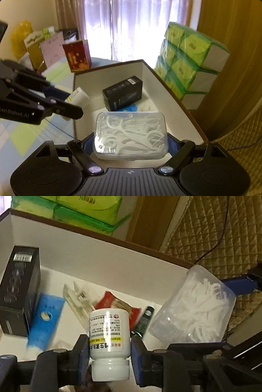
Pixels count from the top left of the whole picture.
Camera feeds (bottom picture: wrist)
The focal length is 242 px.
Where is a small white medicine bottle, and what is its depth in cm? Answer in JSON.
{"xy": [108, 334], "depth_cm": 14.2}
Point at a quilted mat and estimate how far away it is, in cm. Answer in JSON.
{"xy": [236, 220], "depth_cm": 64.5}
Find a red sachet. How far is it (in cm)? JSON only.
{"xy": [113, 302], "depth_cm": 39.0}
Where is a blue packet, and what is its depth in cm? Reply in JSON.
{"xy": [45, 321], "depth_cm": 35.7}
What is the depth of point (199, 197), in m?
0.725
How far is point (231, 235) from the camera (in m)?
0.671
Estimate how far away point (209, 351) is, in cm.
14.8
